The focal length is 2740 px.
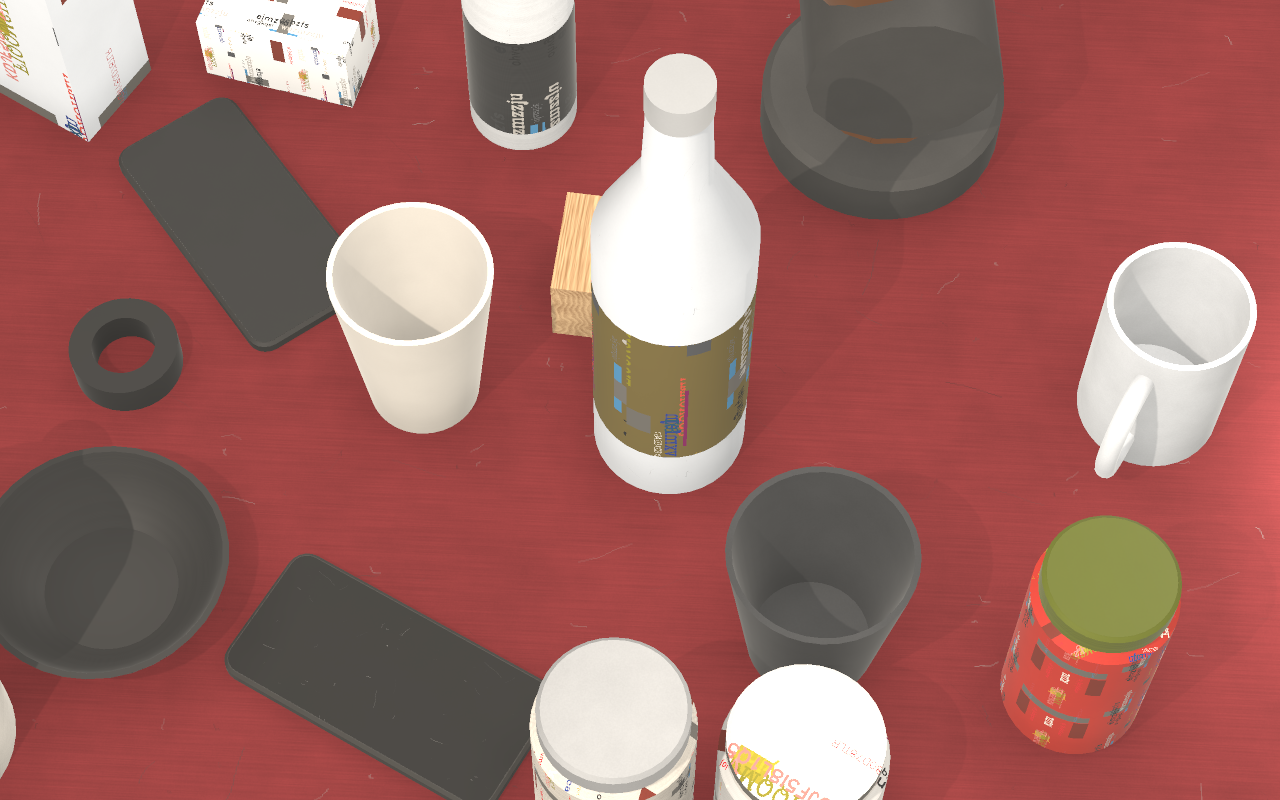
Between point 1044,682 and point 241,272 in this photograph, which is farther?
point 241,272

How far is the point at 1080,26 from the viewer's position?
1503 millimetres

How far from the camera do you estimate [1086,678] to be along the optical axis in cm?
121.6

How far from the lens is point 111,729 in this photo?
1305 mm

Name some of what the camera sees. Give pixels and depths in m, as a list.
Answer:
- mug (1170,325): 1.383 m
- jar (613,726): 1.154 m

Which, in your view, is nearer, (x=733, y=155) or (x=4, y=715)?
(x=4, y=715)

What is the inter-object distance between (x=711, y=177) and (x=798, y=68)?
0.294 metres

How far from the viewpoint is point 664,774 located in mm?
1156

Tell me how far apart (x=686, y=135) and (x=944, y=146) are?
329 millimetres

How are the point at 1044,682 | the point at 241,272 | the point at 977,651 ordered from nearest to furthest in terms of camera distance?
the point at 1044,682 → the point at 977,651 → the point at 241,272

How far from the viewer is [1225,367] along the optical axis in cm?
129.6

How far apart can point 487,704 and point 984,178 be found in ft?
1.302

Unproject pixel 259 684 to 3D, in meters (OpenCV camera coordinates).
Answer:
(-0.182, 0.136, 1.307)

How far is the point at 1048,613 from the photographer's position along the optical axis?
1.200m

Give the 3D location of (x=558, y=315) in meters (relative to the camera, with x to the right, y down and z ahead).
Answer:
(-0.041, -0.043, 1.393)

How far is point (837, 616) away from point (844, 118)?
0.250 meters

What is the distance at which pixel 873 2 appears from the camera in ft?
4.318

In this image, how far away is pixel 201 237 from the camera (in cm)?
142.6
